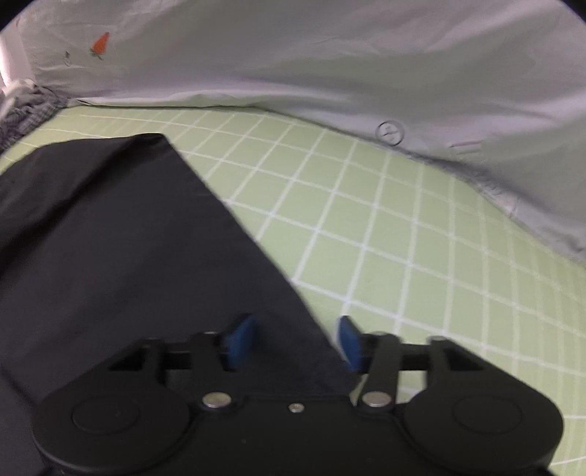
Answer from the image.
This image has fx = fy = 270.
What's the distance between the spot at (x=126, y=264) and the spot at (x=283, y=300) (m)? Use a full sentence. The spot at (x=283, y=300) lies at a distance from the spot at (x=126, y=264) of about 0.122 m.
What's the distance between the spot at (x=334, y=74) and the spot at (x=96, y=82) (m)? Use a full sentence. The spot at (x=96, y=82) lies at a distance from the spot at (x=334, y=74) of about 0.365 m.
What's the distance between the spot at (x=108, y=134) and the spot at (x=311, y=352) (m)? Use a full sentence. The spot at (x=311, y=352) lies at a distance from the spot at (x=108, y=134) of about 0.374 m.
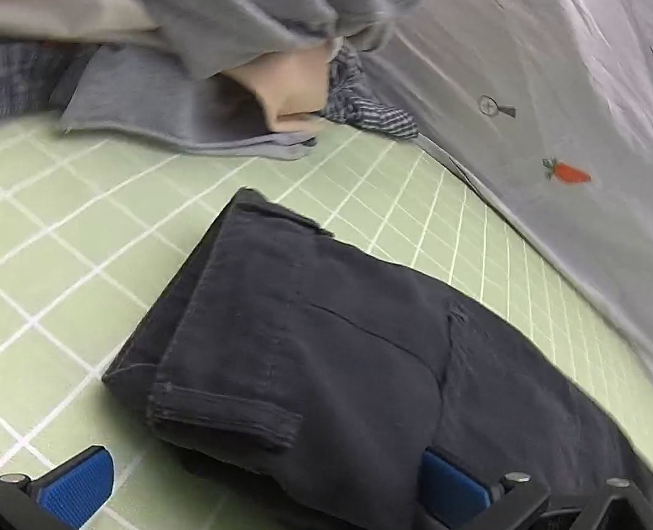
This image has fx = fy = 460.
What's the distance between the spot at (x=543, y=397) and the spot at (x=60, y=115) (m)? Use a full sentence. The spot at (x=60, y=115) lies at a distance from the spot at (x=543, y=397) of about 0.364 m.
What's the distance between the spot at (x=598, y=179) and the spot at (x=576, y=205) (m)? Use a full sentence. The spot at (x=576, y=205) lies at a distance from the spot at (x=598, y=179) of about 0.052 m.
What's the distance between the spot at (x=321, y=134) and the spot at (x=204, y=381) (m)? Use a full sentence. The spot at (x=204, y=381) lies at a distance from the spot at (x=321, y=134) of about 0.362 m.
